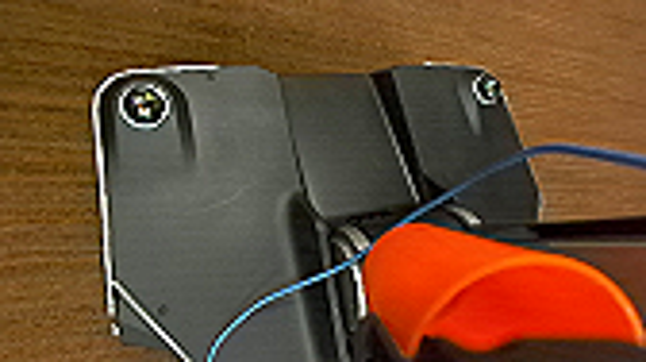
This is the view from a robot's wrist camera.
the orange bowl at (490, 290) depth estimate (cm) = 20
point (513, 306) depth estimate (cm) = 19
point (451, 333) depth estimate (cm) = 19
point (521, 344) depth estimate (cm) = 9
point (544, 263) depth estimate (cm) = 15
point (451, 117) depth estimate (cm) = 58
